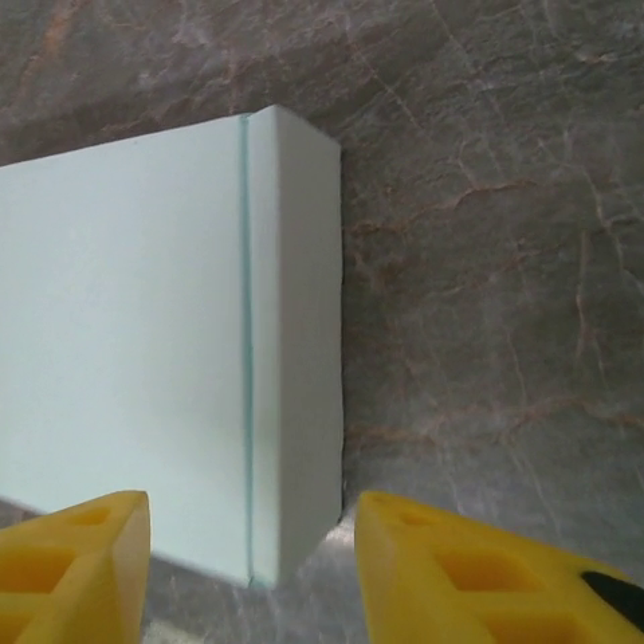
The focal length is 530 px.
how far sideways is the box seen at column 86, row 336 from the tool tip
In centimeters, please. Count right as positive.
-4.4

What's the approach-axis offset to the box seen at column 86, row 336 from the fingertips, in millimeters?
52

